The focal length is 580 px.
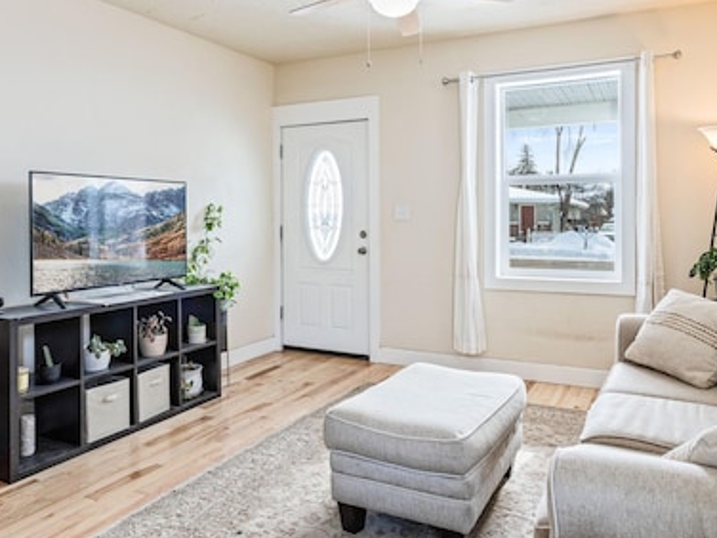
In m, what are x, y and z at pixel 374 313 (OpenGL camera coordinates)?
(0.13, -0.35, -4.70)

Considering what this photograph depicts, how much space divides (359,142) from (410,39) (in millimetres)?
889

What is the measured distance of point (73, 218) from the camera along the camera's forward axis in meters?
3.04

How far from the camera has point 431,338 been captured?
450 centimetres

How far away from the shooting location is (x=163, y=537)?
221 centimetres

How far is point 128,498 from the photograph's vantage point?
99.1 inches

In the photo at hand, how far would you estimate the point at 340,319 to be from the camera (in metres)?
4.89

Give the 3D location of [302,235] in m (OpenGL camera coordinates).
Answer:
(-0.48, 0.30, -5.00)

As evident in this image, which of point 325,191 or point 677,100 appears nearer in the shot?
point 677,100

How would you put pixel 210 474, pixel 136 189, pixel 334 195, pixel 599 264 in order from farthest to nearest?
pixel 334 195 > pixel 599 264 > pixel 136 189 > pixel 210 474

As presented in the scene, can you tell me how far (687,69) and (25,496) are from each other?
4.28 meters

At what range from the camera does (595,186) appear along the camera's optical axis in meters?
3.97

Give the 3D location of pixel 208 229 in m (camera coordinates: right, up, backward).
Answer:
(-1.09, 0.29, -4.25)

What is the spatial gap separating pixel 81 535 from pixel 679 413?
7.34 ft

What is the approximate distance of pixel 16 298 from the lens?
3.15 meters

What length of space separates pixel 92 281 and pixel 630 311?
3299 mm

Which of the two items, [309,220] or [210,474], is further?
[309,220]

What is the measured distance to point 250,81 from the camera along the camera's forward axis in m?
4.74

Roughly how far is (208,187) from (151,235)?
969mm

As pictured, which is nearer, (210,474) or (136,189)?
(210,474)

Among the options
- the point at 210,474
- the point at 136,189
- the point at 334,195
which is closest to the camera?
the point at 210,474

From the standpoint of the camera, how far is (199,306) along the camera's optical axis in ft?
12.7

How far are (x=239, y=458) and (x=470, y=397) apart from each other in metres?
1.24
